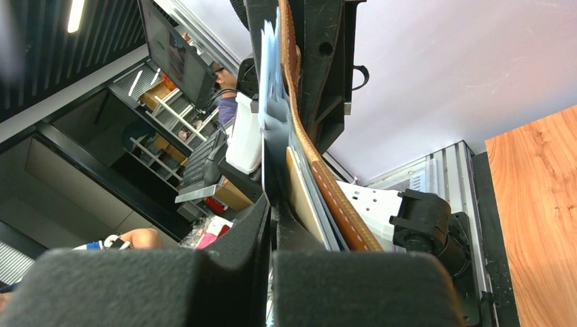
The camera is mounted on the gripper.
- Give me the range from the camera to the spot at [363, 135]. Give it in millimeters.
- Depth: 741 mm.
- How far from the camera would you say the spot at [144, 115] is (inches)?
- 169.1 in.
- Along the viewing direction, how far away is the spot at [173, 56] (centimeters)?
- The spot at [173, 56] sits about 65.8 cm away.
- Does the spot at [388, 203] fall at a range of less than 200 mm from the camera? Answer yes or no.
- no
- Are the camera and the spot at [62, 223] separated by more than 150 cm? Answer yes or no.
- yes
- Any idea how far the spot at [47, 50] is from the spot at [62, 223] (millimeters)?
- I'd say 2095 mm.
